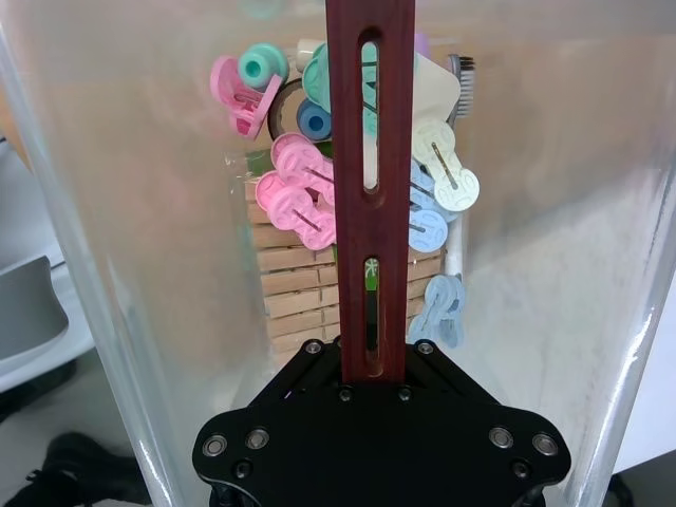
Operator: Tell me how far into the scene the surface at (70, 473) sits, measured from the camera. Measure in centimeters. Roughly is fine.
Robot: 101cm
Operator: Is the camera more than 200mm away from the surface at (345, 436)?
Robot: no
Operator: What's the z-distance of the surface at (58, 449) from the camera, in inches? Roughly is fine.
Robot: 41in
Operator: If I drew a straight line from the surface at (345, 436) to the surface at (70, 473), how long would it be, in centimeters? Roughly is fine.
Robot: 122cm
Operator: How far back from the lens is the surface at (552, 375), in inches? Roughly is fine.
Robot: 15in
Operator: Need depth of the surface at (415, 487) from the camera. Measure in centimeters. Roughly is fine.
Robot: 10cm
